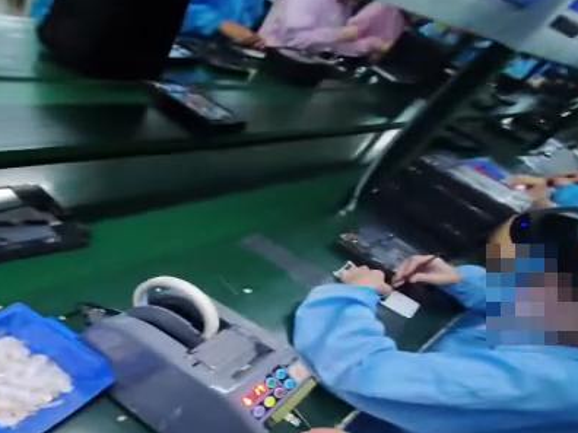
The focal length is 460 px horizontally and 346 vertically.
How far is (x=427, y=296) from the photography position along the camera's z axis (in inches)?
36.47

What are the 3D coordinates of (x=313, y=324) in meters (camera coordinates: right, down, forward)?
(0.035, 0.190, 0.636)

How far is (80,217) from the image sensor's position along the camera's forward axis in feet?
2.06

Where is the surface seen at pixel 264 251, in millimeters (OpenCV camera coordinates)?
(-41, 75, 797)

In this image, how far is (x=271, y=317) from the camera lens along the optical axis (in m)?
0.66

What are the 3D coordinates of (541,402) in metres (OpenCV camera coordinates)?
(0.279, 0.272, 0.537)

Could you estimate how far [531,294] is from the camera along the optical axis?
0.66 m

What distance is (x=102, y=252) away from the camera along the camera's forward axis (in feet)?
2.04

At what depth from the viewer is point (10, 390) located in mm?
346

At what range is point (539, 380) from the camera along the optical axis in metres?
0.55

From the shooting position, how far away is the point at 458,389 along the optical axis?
1.754 feet

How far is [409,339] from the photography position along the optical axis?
823mm
